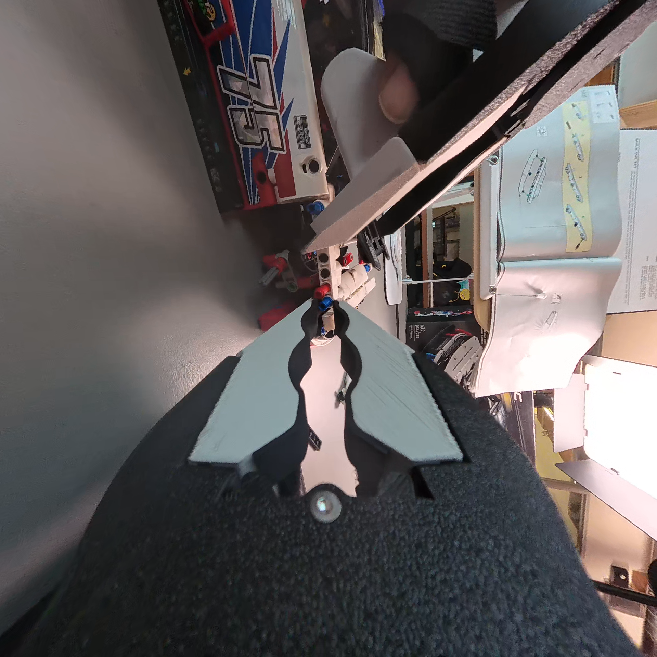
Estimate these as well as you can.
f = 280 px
Say the depth of pixel (170, 387). Answer: I'd estimate 4.3 inches.
the depth at the open instruction booklet at pixel (554, 220)? Answer: The open instruction booklet at pixel (554, 220) sits about 16.6 inches away.
Let me check the distance from pixel (254, 345) to the open instruction booklet at pixel (554, 220). Answer: 20.5 inches
